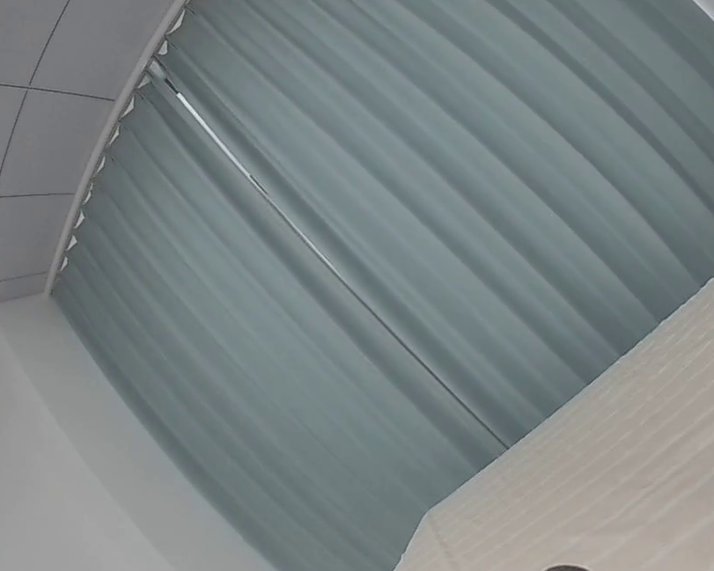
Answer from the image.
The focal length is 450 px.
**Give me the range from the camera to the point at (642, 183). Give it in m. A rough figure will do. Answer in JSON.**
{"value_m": 1.4}

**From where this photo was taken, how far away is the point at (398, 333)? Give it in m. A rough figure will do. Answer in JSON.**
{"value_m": 1.8}

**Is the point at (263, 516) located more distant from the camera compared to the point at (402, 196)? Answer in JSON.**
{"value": true}

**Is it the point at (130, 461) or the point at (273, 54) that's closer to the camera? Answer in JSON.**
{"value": "point at (273, 54)"}

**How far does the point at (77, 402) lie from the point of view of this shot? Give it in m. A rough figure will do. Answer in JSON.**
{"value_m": 2.6}

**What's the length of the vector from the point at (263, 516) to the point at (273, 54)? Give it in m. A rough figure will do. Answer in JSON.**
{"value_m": 2.3}

